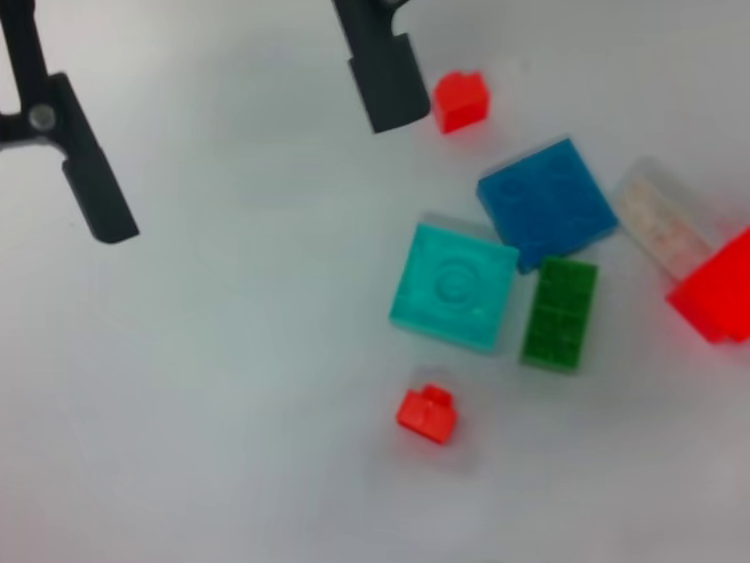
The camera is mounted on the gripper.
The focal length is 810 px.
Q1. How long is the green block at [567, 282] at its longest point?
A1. approx. 3.2 centimetres

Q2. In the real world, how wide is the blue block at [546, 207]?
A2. approx. 3.2 centimetres

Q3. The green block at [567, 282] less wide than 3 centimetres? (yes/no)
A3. yes

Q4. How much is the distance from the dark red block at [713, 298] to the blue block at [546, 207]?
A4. approx. 5.3 centimetres

